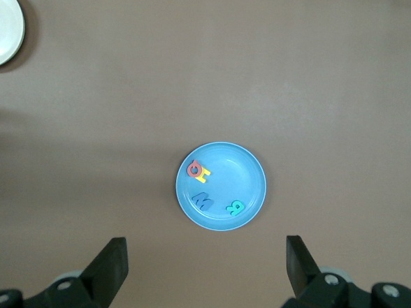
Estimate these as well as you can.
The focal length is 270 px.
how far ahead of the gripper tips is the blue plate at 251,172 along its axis About 0.439 meters.
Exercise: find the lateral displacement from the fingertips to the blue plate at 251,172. Probably 0.073 meters right.
